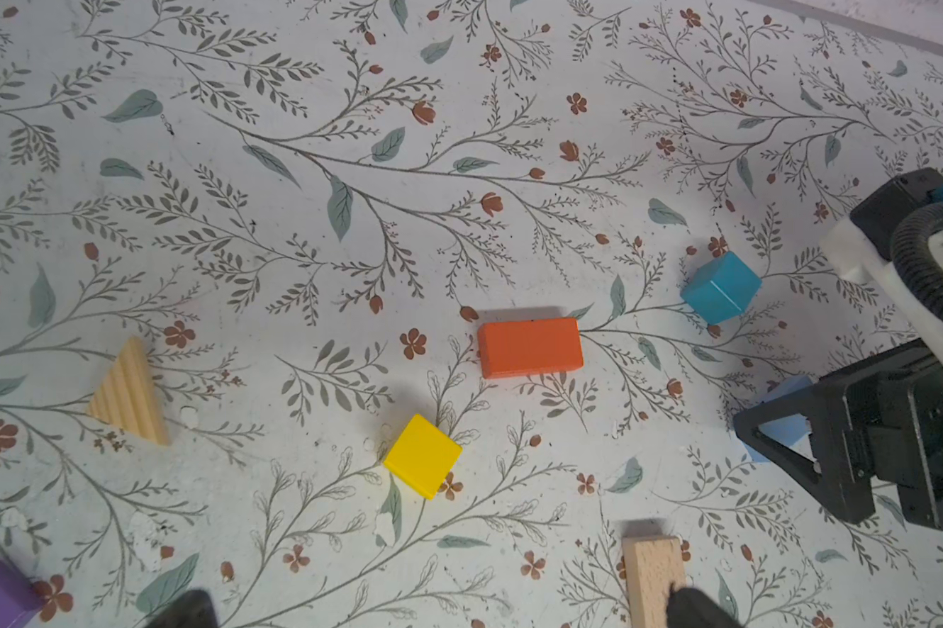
Input: If your eyes travel down the frame, which of the yellow cube at (x=423, y=456) or the orange brick at (x=537, y=346) is the final one they meet?
Output: The yellow cube
Input: If the photo were cut along a vertical line running between the orange brick at (x=537, y=346) and the teal cube at (x=721, y=288), which piece would hold the orange brick at (x=537, y=346), the left or right one?
Output: Left
Input: After rotating the frame by 180°, which direction from the orange brick at (x=537, y=346), left or right, would you look to find the teal cube at (x=721, y=288)?
Output: Left
Input: Printing this photo line by line beginning at the top, would the teal cube at (x=721, y=288) start printing later than the yellow cube at (x=423, y=456)?
Output: No
